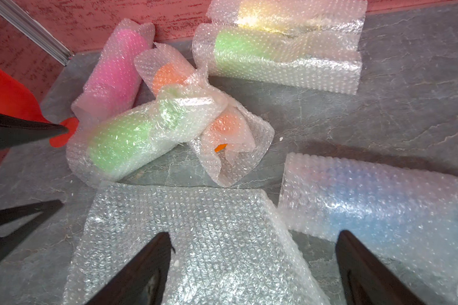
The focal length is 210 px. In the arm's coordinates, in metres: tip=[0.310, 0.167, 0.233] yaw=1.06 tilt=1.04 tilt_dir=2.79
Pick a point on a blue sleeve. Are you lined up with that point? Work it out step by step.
Blue sleeve: pixel (405, 202)
Where the gripper would land if lowered vertically: (292, 259)
Offset right in the picture ≈ 0.123 m
Offset up in the picture ≈ 0.045 m
Picture right, in the arm's axes = (cos(yaw), sin(yaw)) = (cos(1.06), sin(1.06)) = (0.489, 0.872)
Picture up, in the arm's axes = (-sin(yaw), cos(yaw)) = (-0.872, 0.489)
Move = offset right × picture right + offset up × picture up = 0.123 × (0.489, 0.872) + 0.045 × (-0.872, 0.489) = (0.021, 0.129) m
New position = tip + move = (0.310, 0.167) + (0.021, 0.129) = (0.331, 0.296) m
Distance to move = √(0.021² + 0.129²) = 0.131 m
Lined up (within 0.02 m)? 0.131 ≥ 0.02, so no
